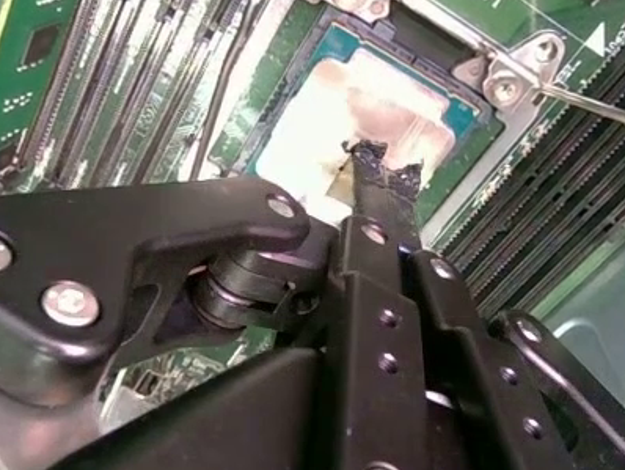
Prompt: Depth estimate for point (429, 32), please. Answer in cm. A rough figure will do.
Response: 15

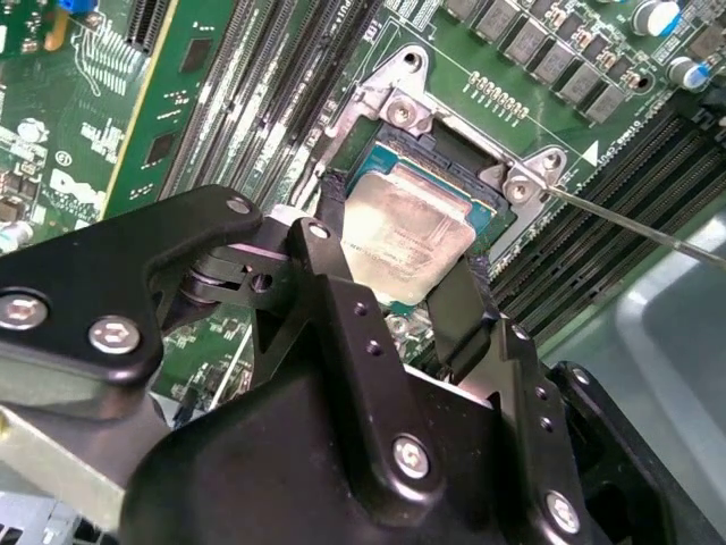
Prompt: Depth estimate for point (531, 123), please. Answer in cm. A rough figure will do.
Response: 14

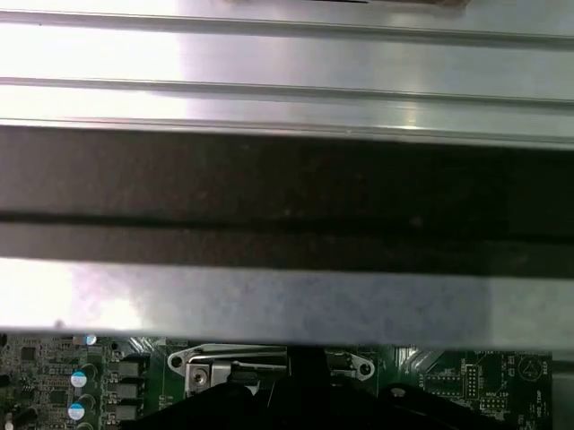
Prompt: Depth estimate for point (389, 129), please. Answer in cm. A rough figure will do.
Response: 21

